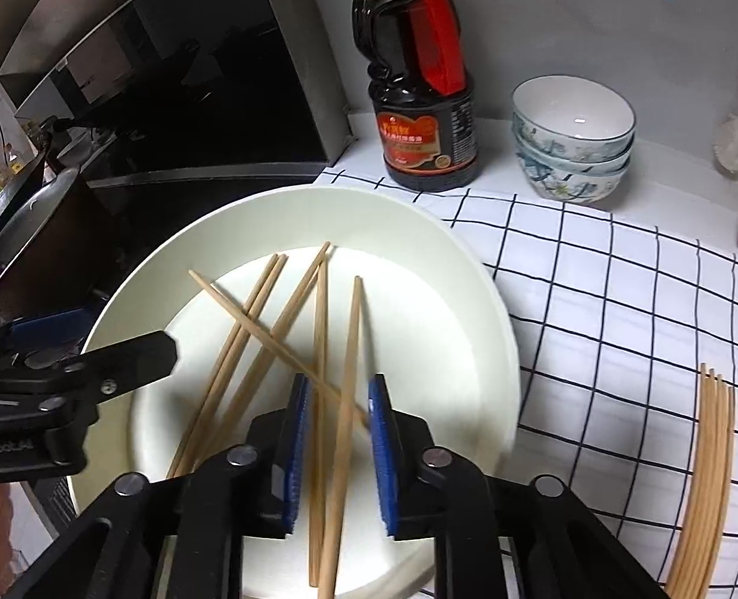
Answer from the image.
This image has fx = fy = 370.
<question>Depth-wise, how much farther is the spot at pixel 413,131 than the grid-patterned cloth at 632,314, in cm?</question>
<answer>Something like 6.7 cm.</answer>
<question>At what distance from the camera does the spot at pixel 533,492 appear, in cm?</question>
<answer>It's about 6.7 cm away.</answer>
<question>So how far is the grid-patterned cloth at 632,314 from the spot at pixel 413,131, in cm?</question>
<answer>I get 23.9 cm.</answer>
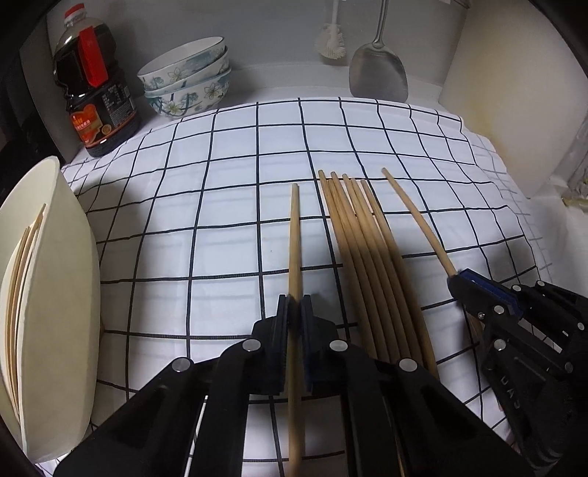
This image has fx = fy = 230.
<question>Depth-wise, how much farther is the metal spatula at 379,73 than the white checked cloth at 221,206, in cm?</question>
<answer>Something like 4.7 cm.</answer>
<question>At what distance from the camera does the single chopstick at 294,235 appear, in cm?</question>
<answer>It's about 15.1 cm away.</answer>
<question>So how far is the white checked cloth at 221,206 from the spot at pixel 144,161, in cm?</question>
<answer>I get 12.2 cm.</answer>
